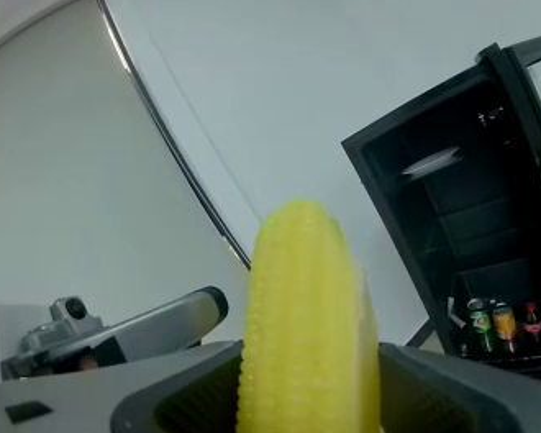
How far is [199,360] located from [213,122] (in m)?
0.943

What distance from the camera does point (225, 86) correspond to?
92.2 cm

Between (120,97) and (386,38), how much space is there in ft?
4.219

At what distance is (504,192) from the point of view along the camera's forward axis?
0.552 metres

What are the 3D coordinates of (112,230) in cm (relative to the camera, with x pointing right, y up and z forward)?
(-69.0, -5.6, 102.6)

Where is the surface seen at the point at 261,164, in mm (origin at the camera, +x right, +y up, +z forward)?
(-36, 194, 933)

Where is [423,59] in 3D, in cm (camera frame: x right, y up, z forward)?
(65.7, 72.3, 87.3)

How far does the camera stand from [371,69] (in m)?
1.065

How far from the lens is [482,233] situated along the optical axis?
0.643m

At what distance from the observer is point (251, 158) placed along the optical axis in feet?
3.043

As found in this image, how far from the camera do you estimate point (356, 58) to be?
105.4 centimetres

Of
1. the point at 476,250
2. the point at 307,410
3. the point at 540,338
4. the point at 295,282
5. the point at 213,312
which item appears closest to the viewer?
the point at 307,410

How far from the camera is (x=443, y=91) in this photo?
1.226 feet

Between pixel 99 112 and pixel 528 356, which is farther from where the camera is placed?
pixel 99 112

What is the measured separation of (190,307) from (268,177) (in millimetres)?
821

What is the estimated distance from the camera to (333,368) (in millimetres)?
67

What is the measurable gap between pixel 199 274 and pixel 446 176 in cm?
106.1

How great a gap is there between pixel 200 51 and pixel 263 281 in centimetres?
110.8

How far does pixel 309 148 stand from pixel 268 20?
64.1 centimetres

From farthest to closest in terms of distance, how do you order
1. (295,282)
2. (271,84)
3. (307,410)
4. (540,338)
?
(271,84) > (540,338) > (295,282) > (307,410)

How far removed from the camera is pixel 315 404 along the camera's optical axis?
62 millimetres

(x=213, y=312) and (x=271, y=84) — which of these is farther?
(x=271, y=84)

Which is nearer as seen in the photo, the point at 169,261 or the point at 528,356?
the point at 528,356
